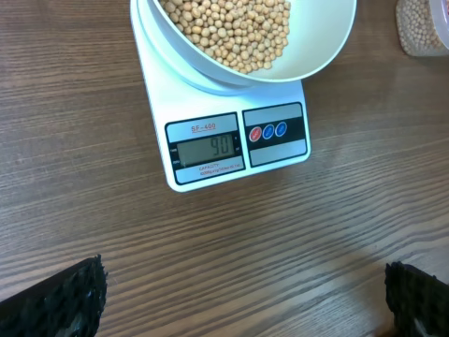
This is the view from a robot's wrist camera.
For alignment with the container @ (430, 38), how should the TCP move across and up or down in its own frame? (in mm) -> right: 209 mm, up: 54 mm
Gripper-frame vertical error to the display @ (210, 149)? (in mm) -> down: 33 mm
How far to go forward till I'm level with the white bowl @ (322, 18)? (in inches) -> 8.7 in
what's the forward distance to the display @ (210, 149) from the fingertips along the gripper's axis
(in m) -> 0.184 m
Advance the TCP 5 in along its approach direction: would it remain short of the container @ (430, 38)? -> yes
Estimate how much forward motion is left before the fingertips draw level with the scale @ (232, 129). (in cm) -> 19.9 cm
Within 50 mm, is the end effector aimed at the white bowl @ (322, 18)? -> no
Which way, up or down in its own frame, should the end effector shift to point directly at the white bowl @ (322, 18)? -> up
